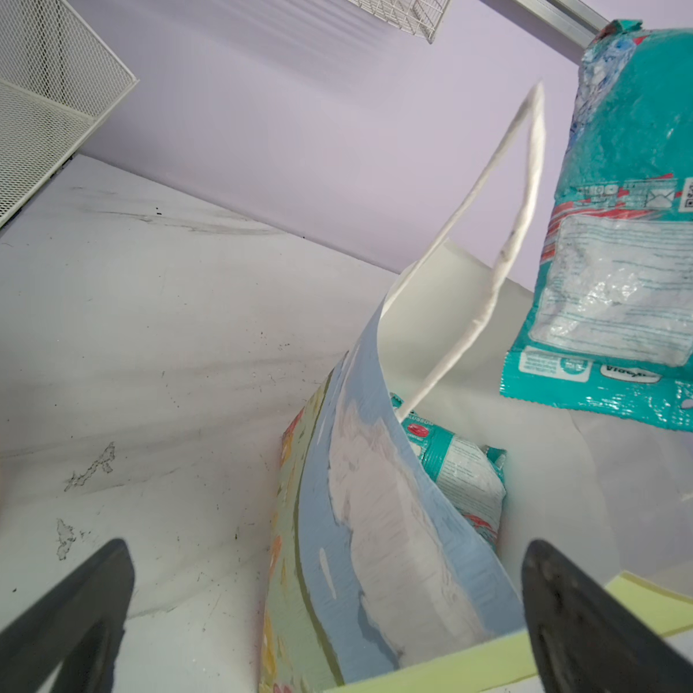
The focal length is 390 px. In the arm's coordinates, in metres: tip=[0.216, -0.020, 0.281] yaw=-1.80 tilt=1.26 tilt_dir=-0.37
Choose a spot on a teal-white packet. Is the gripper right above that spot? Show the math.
Teal-white packet: at (688, 239)
Where the gripper would land: (183, 678)
Error right in the image ~ 0.127 m
Error up in the image ~ 0.107 m
Image right, in the arm's axes = (cos(yaw), sin(yaw)) = (cos(-1.80), sin(-1.80)) = (-0.227, -0.974)
Image up, in the arm's axes = (-sin(yaw), cos(yaw)) = (0.974, -0.227)
Move = error right * image right + error up * image up = 0.127 * (-0.227, -0.974) + 0.107 * (0.974, -0.227) = (0.075, -0.148) m
Target = tip + move = (0.216, -0.020) + (0.075, -0.148) = (0.291, -0.168) m
Length of the move = sqrt(0.075**2 + (-0.148)**2) = 0.166 m
Lined up (within 0.02 m)? 0.166 >= 0.02, so no
